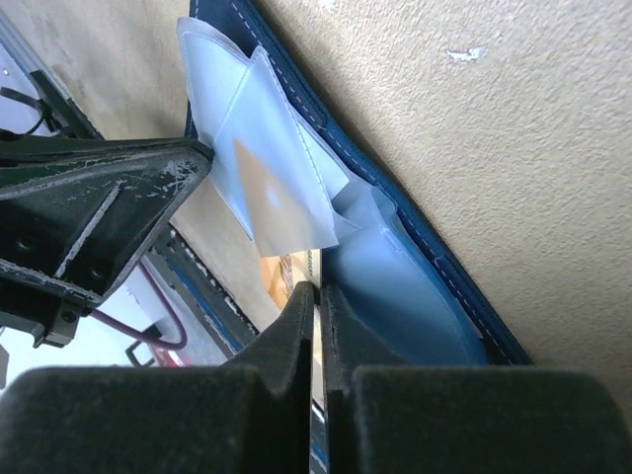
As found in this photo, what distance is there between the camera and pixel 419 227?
0.349 feet

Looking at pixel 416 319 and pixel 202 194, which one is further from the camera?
pixel 202 194

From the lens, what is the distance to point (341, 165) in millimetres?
110

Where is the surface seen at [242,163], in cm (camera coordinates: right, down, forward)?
(-2.6, -2.6, 15.5)

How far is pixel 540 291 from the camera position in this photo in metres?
0.090

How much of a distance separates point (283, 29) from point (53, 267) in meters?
0.137

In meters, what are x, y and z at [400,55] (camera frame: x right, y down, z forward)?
(0.017, -0.037, 0.089)

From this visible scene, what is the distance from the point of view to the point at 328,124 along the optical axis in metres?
0.111

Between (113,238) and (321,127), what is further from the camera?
(113,238)

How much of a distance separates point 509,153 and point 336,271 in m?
0.067

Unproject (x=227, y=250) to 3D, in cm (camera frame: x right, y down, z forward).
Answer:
(-5.1, 0.8, 24.8)

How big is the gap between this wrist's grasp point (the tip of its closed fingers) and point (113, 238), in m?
0.097

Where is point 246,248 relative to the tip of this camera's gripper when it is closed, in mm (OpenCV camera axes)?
(-37, -12, 72)

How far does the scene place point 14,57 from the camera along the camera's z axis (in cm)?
48.0

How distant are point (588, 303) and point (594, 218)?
2.0 cm

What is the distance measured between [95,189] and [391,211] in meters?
0.122

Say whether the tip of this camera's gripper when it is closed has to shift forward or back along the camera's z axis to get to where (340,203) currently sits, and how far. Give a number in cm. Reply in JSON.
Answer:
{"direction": "back", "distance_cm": 3.3}

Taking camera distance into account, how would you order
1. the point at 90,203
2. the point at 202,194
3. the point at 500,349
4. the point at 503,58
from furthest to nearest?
the point at 202,194
the point at 90,203
the point at 500,349
the point at 503,58

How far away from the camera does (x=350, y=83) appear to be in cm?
10.4

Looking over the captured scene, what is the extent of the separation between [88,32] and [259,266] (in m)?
0.167

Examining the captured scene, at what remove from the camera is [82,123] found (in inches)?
14.73

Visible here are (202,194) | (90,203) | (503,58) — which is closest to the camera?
(503,58)

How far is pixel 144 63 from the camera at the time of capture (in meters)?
0.201

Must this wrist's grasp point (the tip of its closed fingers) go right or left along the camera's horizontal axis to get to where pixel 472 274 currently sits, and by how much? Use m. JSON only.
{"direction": "right", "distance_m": 0.037}

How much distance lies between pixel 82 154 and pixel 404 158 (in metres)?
0.131

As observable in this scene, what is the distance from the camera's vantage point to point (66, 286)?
18.0cm

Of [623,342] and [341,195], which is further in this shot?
[341,195]
